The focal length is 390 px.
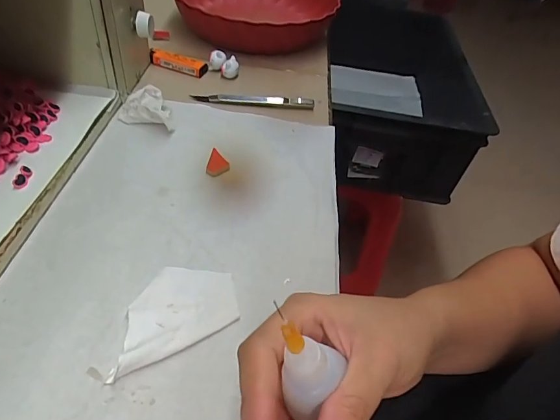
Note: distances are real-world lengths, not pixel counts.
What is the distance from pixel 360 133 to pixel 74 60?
0.431 metres

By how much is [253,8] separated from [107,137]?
44.7 cm

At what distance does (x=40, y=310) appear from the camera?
257 mm

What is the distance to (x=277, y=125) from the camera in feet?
1.472

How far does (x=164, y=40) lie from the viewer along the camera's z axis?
1.806 ft

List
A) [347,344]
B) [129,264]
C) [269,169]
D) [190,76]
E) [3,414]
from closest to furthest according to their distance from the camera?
[347,344]
[3,414]
[129,264]
[269,169]
[190,76]

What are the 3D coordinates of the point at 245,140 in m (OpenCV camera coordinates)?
(-0.037, -0.073, 0.419)

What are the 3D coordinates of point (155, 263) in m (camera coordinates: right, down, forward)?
(-0.096, 0.041, 0.297)

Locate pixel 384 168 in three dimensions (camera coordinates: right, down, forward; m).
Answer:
(0.187, -0.075, 0.727)

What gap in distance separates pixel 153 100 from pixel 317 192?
20.6cm

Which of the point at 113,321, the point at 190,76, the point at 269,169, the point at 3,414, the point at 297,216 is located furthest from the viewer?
the point at 190,76

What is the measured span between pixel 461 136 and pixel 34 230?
0.610m

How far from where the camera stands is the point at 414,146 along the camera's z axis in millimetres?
678

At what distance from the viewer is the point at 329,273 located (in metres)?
0.308

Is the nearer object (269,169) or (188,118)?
(269,169)

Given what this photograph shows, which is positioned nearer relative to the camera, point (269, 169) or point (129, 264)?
point (129, 264)

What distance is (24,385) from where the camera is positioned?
0.733 feet

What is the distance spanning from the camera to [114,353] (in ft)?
0.807

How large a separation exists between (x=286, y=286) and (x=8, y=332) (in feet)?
0.619

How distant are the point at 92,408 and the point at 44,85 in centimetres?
33.9

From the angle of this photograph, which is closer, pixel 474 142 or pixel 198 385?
pixel 198 385

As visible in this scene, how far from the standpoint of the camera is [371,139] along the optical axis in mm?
672

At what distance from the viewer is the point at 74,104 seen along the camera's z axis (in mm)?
391
